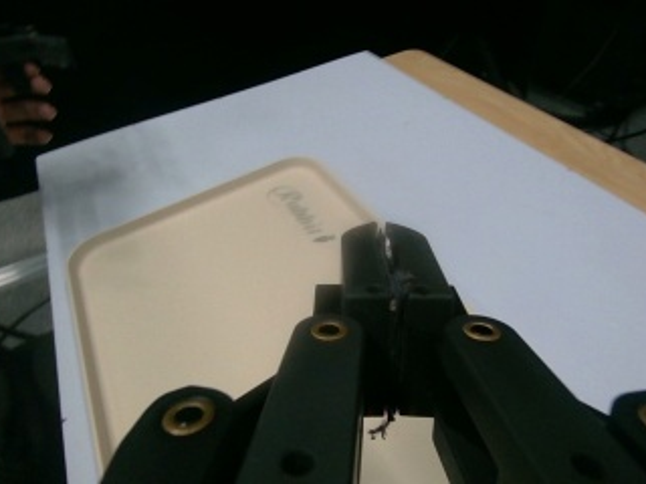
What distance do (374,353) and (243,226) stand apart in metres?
0.37

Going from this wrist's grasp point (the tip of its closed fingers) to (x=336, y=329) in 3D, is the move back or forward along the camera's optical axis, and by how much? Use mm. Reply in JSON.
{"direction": "back", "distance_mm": 37}

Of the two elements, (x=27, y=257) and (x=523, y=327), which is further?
(x=27, y=257)

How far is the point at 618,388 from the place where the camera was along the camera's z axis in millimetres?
283

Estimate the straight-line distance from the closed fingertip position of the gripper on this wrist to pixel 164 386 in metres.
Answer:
0.26

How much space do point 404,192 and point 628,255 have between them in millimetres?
204

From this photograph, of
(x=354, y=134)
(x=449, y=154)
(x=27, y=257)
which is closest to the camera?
(x=449, y=154)

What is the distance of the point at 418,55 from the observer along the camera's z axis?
0.71m

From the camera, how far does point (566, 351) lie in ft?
1.00

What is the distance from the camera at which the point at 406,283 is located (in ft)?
0.27

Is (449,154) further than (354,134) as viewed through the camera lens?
No

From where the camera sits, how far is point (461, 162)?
0.47 m

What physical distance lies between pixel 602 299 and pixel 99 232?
0.45 meters

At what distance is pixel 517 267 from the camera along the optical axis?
14.31 inches

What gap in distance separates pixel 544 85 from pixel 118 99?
1.35m

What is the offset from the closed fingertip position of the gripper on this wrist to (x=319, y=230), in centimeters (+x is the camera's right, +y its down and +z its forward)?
(-1.5, -1.7, 30.4)

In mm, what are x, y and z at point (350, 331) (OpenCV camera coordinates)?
(5, 15, 73)

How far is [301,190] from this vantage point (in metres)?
0.46

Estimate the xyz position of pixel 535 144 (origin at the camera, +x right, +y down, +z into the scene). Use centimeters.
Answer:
(25.1, -11.5, 50.8)

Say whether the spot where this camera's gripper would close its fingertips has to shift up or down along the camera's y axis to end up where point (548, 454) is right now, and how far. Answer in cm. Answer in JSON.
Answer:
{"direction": "down", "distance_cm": 1.7}

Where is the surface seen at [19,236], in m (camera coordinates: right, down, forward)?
(-1.029, -0.017, 1.511)

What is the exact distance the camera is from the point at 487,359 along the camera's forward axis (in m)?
0.06

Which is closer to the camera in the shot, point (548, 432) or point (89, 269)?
point (548, 432)

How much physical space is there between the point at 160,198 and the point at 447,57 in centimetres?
139.4

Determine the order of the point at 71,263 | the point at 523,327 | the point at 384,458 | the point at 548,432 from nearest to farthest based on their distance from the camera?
the point at 548,432 → the point at 384,458 → the point at 523,327 → the point at 71,263

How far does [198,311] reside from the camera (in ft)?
1.20

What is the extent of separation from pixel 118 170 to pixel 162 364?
29.5cm
